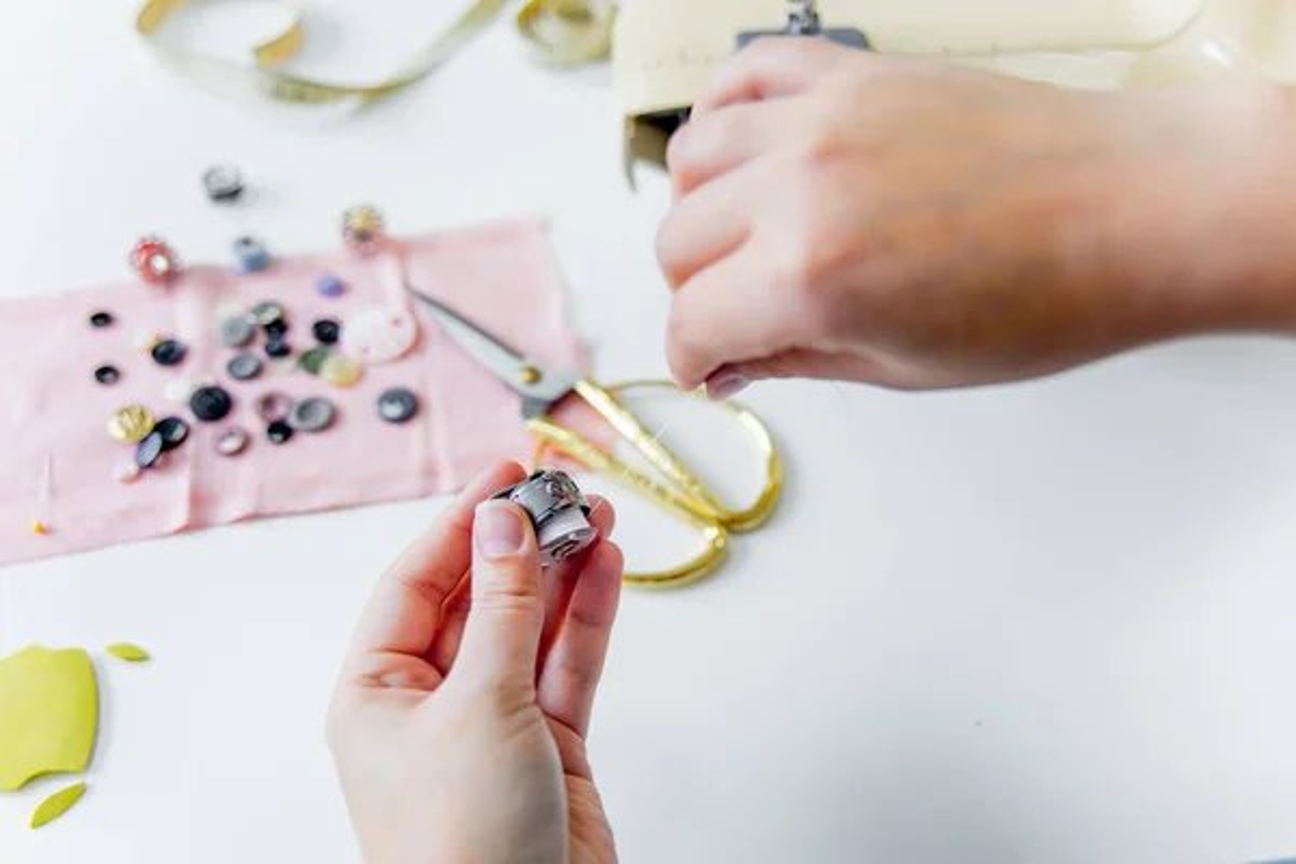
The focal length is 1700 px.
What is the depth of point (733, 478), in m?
0.63
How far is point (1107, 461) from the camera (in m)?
0.63
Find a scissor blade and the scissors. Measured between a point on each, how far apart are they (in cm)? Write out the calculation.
Scissor blade: pixel (502, 357), depth ≈ 65.5 cm
Scissors: pixel (631, 428), depth ≈ 63.0 cm
Difference in the image plane ≈ 5.7 cm
Depth difference = 65.5 - 63.0 = 2.5 cm
Distance = √(difference in the image plane² + depth difference²) = √(5.7² + 2.5²) = 6.2 cm
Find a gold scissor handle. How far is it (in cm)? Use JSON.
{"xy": [672, 461], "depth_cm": 62.3}
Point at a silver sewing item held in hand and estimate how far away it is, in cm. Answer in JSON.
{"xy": [554, 515], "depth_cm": 52.4}
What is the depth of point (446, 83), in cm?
76.5
